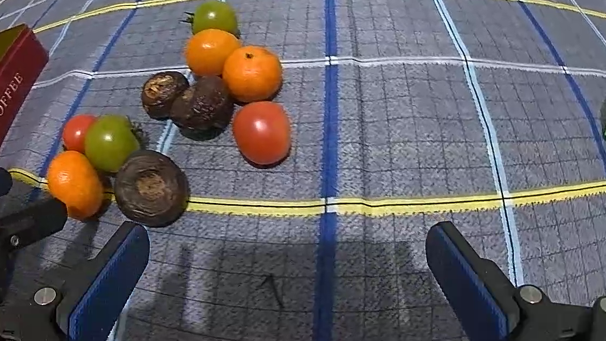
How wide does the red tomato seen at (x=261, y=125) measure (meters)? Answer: Approximately 0.031 m.
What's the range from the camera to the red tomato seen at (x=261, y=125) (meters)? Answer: Approximately 0.171 m.
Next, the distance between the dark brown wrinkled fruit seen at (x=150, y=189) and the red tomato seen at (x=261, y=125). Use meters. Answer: Somewhere around 0.067 m.
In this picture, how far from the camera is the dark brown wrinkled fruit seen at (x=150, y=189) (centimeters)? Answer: 16.0 cm or so.
